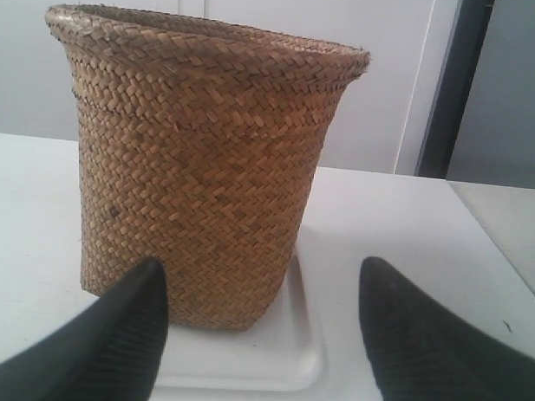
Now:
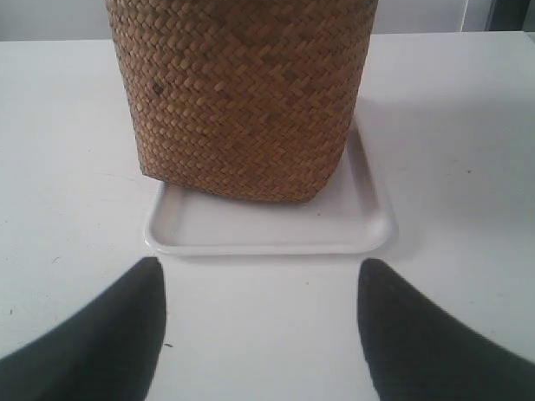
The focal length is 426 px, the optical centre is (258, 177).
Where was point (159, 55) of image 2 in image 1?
[122, 183]
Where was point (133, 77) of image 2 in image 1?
[92, 197]
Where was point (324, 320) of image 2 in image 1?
out of view
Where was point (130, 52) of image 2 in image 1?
[94, 176]
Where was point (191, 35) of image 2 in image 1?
[154, 171]
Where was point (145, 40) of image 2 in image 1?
[110, 168]
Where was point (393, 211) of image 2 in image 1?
[325, 347]
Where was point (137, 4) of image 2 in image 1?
[109, 139]
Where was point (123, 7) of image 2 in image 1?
[95, 138]
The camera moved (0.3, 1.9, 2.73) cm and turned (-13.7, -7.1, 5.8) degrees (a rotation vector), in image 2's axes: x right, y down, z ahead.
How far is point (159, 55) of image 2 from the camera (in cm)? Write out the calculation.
Same point in image 1: (122, 183)
Lens distortion: small
Corrected for the turn = (122, 183) rotated by (13.7, 7.1, -5.8) degrees = (172, 92)
Disparity in y = 92 − 55 = 37 px
Pixels from centre = 92 − 177 = -85 px
Depth = (focal length × move down − pixels from centre × move ahead) / disparity = (426 × 1.9 − (-85) × 2.73) / 37 = (809.4 − (-232.05)) / 37 = 1041.45 / 37 = 28.1 cm
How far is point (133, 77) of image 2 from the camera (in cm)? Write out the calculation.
Same point in image 1: (92, 197)
Lens distortion: small
Corrected for the turn = (92, 197) rotated by (13.7, 7.1, -5.8) degrees = (146, 109)
Disparity in y = 109 − 77 = 32 px
Pixels from centre = 109 − 177 = -68 px
Depth = (focal length × move down − pixels from centre × move ahead) / disparity = (426 × 1.9 − (-68) × 2.73) / 32 = (809.4 − (-185.64)) / 32 = 995.04 / 32 = 31.1 cm
